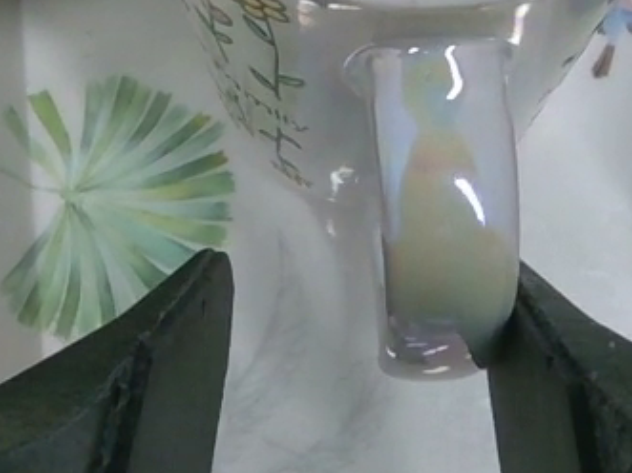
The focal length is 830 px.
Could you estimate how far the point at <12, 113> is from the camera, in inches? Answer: 8.7 in
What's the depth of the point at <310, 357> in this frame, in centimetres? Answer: 21.1 cm
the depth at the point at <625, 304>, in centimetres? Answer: 21.0 cm
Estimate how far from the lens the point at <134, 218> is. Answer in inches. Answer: 8.6 in
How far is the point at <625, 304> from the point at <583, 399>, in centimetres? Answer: 13.7 cm
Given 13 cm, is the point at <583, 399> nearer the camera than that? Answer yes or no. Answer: yes
